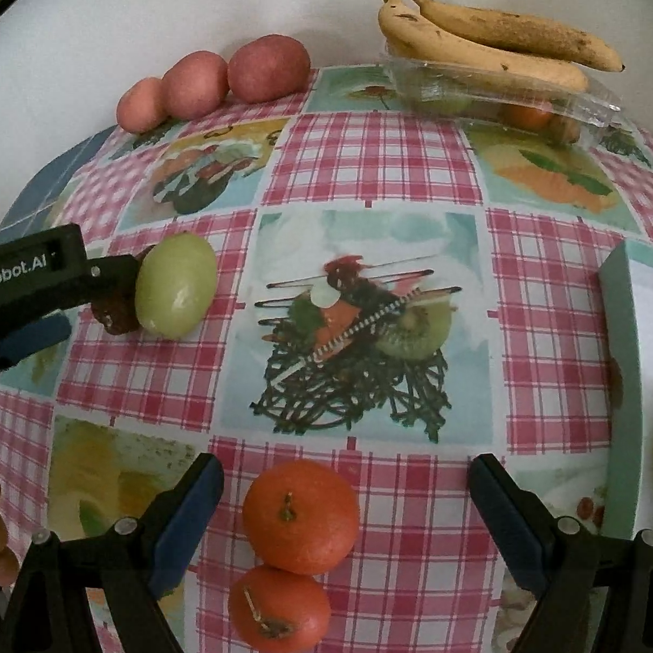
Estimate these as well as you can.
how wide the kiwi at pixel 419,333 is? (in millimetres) 22 millimetres
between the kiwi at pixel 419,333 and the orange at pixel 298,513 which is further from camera the kiwi
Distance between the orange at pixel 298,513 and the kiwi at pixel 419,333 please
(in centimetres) 8.9 centimetres
